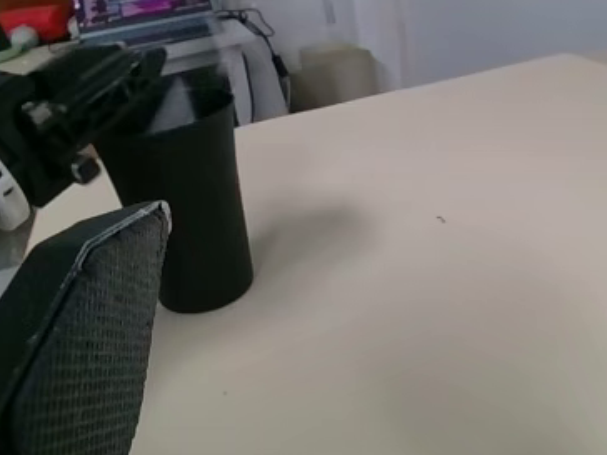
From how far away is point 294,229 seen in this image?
45.0cm

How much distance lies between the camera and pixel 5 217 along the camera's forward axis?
29.1cm

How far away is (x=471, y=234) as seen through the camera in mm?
406

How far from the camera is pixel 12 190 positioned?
288mm

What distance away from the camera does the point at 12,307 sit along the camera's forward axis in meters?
0.068

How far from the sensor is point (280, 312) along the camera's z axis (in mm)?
371

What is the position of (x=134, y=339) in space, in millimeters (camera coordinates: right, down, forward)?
(-22, 14, 86)

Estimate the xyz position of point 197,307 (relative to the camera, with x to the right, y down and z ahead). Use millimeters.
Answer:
(-60, 45, 380)

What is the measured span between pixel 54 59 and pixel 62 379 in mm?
291

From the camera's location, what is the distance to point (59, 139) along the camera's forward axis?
1.004ft

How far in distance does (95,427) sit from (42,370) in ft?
0.045

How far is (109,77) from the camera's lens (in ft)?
1.059
